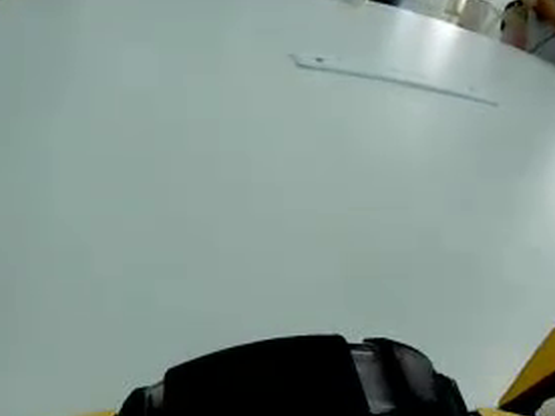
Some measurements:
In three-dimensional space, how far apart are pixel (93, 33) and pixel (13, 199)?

about 31.9 cm

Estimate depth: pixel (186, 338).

about 17.0 cm

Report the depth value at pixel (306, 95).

about 39.7 cm

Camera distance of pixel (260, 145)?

about 30.5 cm

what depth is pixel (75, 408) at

about 13.3 cm

